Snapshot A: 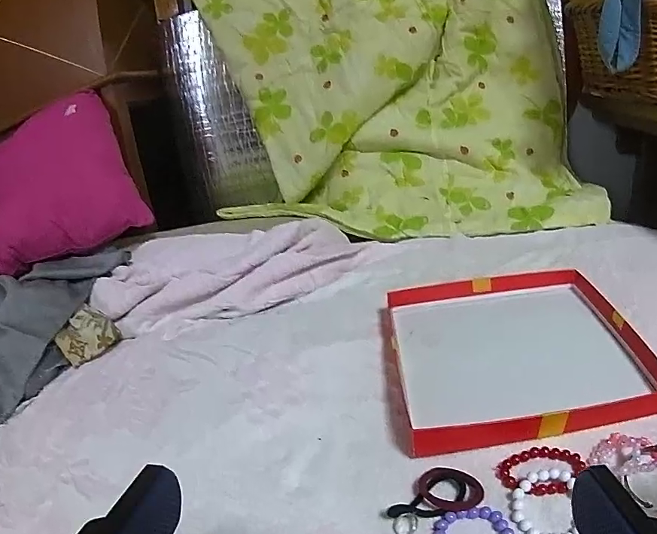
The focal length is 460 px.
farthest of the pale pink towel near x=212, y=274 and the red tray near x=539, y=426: pale pink towel
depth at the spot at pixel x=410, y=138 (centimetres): 99
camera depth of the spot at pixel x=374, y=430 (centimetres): 41
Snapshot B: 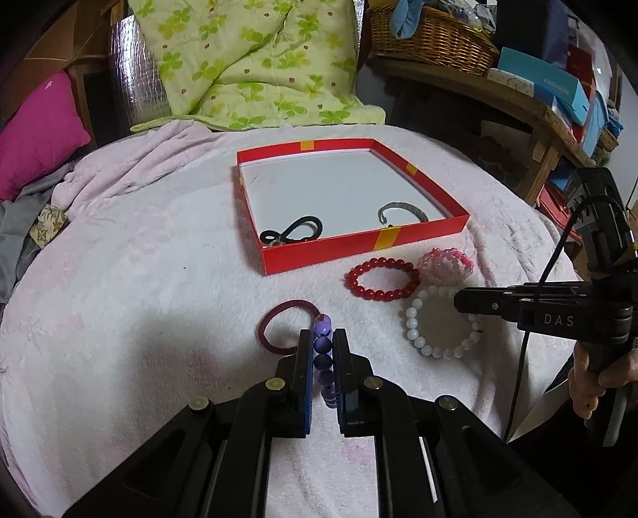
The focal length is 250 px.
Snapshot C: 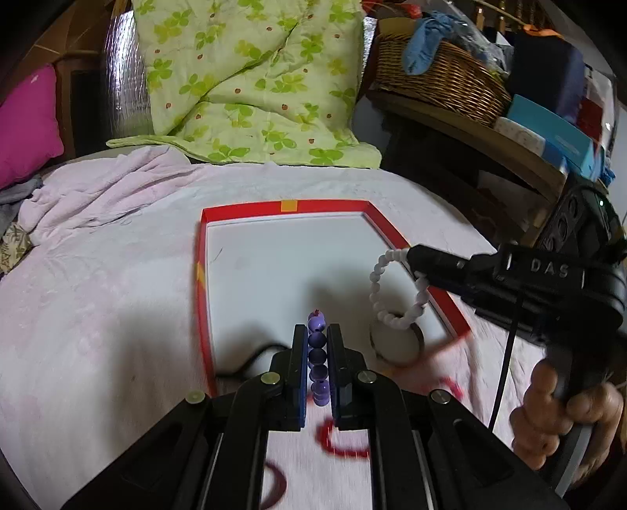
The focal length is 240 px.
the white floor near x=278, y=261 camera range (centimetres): 28
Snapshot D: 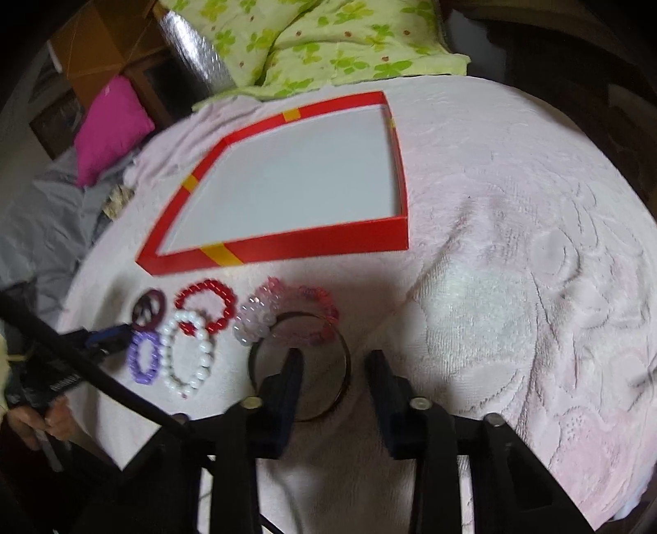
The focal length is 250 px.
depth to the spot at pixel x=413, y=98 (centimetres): 30
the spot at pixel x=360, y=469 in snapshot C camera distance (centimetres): 14
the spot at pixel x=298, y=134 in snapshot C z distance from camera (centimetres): 65
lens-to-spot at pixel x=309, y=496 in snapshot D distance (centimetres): 10
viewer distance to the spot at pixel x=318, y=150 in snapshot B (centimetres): 41
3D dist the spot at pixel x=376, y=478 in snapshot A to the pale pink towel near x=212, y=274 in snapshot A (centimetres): 47
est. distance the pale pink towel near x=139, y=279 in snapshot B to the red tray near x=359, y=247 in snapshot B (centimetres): 24
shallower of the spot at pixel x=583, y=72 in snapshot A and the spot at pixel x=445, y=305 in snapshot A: spot at pixel x=445, y=305 in snapshot A
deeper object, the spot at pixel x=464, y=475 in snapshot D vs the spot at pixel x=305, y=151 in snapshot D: spot at pixel x=305, y=151 in snapshot D
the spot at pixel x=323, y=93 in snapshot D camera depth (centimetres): 42
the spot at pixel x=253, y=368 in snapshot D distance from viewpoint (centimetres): 15
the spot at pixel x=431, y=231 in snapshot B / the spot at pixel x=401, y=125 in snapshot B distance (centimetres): 106
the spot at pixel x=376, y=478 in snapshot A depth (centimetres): 36
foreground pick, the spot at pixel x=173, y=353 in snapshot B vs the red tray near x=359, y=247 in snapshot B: spot at pixel x=173, y=353 in snapshot B
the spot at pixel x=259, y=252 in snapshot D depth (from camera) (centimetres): 17
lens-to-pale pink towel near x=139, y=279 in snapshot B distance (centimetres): 22
